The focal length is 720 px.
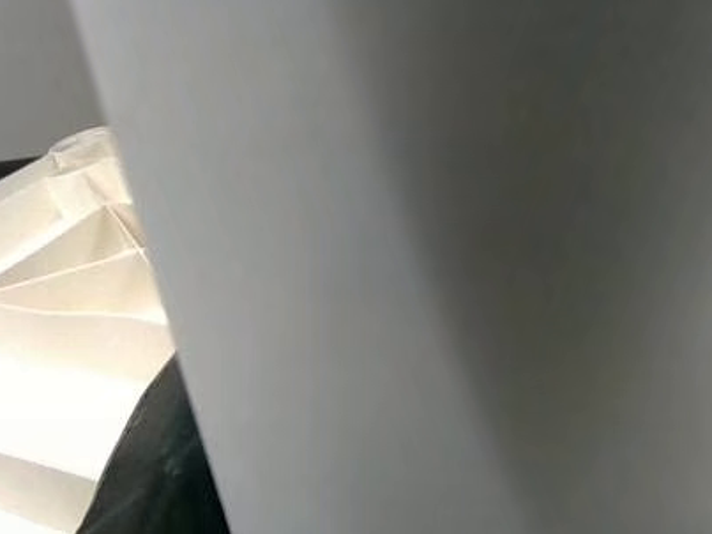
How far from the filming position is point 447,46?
4.3 centimetres

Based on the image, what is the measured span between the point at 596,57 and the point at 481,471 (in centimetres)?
3.5

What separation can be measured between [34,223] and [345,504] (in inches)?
17.18

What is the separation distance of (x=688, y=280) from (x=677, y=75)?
1.5 cm

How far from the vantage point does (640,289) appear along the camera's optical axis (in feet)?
0.164

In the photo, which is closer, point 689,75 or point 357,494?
point 689,75

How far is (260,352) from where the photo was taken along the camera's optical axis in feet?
0.188

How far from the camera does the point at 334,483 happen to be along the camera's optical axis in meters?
0.063

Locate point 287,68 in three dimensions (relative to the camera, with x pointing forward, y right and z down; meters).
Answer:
(0.045, -0.004, -0.013)

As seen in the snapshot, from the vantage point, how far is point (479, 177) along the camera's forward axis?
47 mm

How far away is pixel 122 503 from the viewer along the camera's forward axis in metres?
0.063

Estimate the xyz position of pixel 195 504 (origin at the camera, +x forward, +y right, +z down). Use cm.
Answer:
(6.6, -1.4, 2.1)

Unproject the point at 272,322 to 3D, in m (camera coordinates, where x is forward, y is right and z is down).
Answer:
(0.055, -0.006, 0.004)

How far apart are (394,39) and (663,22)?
0.016 metres

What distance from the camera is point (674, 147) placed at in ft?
0.148

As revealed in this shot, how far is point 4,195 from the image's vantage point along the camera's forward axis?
0.487m

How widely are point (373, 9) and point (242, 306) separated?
25 millimetres

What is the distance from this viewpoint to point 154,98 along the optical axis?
4.9 cm
